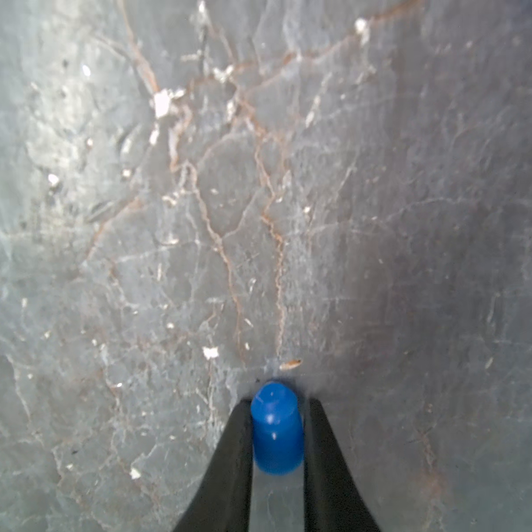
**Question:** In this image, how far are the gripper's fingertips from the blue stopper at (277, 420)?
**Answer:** 0.5 inches.

